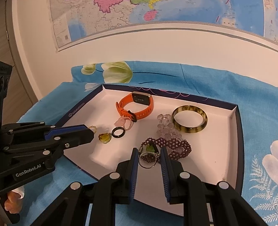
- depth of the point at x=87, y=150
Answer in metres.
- 0.191 metres.
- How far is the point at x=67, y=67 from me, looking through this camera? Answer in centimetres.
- 54.1 centimetres.
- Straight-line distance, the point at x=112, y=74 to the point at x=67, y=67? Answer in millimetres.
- 324 millimetres.
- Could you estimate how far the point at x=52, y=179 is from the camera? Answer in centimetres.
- 15.2 centimetres.
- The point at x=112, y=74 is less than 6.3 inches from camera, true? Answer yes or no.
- No.
